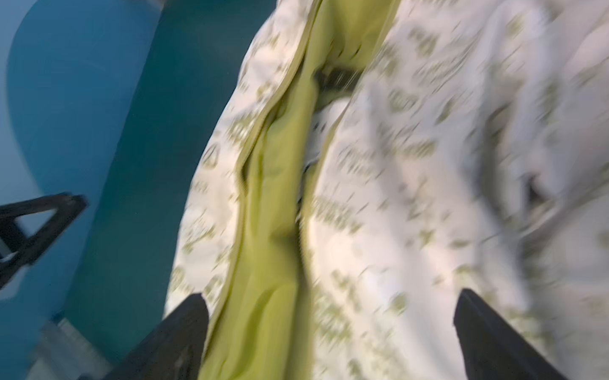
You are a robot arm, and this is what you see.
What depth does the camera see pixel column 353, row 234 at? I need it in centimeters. It's roughly 22.5 cm from the lens.
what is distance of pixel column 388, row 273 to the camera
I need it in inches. It's 8.0 in away.
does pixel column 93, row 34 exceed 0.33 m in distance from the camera yes
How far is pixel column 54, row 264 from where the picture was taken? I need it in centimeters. It's roughly 66.0 cm from the lens.
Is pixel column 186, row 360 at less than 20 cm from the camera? yes
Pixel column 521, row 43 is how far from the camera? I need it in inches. 6.7 in, roughly.
